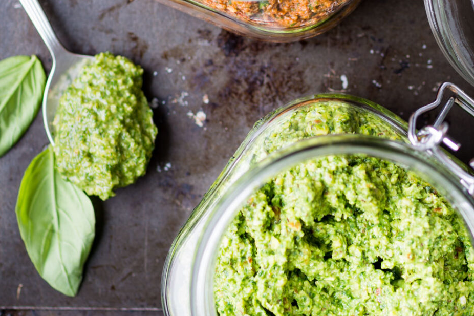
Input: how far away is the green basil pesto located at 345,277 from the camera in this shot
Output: 27.2 centimeters.
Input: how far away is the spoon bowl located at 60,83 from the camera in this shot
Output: 34.0 centimeters.
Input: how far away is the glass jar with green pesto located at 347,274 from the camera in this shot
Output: 27.2 centimeters.
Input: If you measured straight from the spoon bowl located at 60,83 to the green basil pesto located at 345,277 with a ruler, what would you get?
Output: Approximately 13.7 centimeters.
